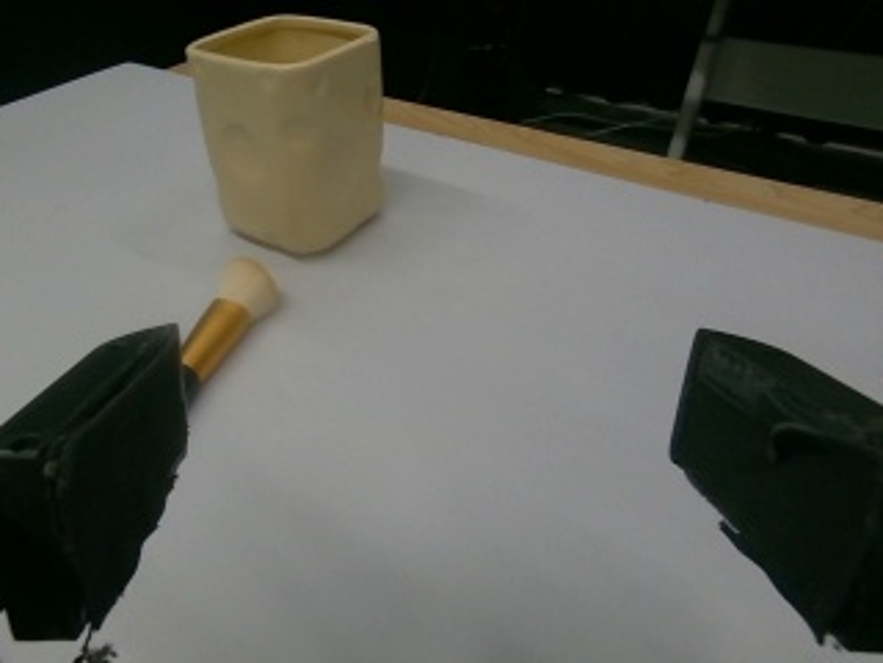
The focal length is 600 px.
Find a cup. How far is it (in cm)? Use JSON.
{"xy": [285, 70], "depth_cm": 27.7}
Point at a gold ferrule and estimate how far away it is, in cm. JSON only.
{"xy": [224, 321], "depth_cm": 28.9}
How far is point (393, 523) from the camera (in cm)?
22.1
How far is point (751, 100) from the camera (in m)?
1.441
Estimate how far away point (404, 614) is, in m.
0.195
